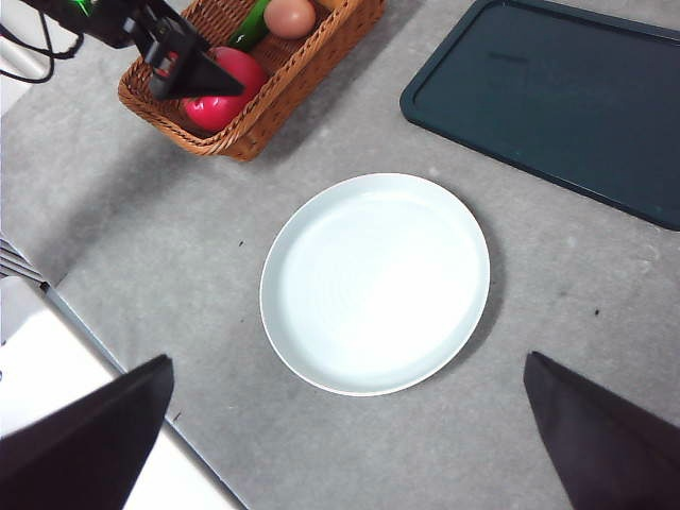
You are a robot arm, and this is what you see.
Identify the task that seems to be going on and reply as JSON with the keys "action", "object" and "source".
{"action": "grasping", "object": "round red item", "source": "brown basket"}
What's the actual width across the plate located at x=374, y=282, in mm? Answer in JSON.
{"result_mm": 184}
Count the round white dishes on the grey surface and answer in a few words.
one white dish
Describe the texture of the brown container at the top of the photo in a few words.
woven wicker
